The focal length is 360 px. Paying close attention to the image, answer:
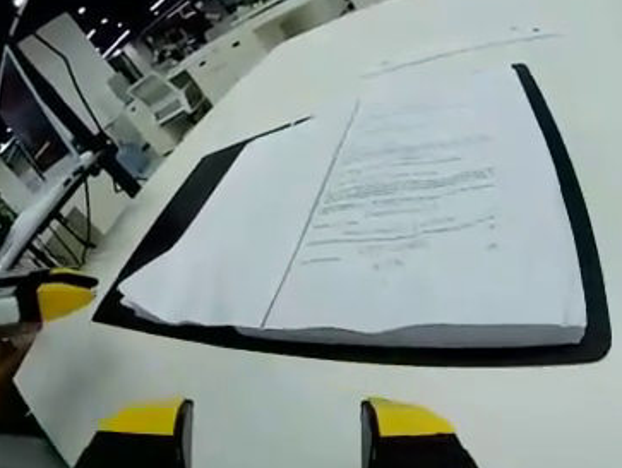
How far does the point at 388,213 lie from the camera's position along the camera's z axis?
0.245m

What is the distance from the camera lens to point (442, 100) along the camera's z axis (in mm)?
319

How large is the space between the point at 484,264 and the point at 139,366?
27.4 cm

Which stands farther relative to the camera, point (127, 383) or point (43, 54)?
point (43, 54)

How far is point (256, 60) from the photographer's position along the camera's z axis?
2424mm

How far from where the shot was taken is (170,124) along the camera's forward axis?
3.211 metres

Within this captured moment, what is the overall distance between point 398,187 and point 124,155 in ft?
12.737

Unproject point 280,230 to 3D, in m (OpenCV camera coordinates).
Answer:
(-0.025, -0.003, 0.298)

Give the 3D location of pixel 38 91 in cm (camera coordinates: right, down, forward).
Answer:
(-41.5, -23.1, 41.4)

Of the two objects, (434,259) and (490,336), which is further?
(434,259)

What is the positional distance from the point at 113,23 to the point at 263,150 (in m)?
5.663

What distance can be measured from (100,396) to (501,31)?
0.641 metres

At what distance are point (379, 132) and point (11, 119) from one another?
0.746 meters

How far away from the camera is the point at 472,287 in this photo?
17.1cm

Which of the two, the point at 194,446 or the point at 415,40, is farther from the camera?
the point at 415,40

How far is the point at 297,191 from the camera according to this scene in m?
0.331

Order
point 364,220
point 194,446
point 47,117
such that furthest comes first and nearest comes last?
point 47,117
point 364,220
point 194,446

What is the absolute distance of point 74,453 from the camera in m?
0.225

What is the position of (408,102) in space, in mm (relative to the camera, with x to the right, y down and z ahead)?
(104, -136, 350)

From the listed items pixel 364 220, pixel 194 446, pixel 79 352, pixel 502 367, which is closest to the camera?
pixel 502 367

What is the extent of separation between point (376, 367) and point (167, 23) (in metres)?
5.743

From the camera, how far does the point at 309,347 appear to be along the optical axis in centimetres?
20.9

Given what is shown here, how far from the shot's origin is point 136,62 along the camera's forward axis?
4586 millimetres
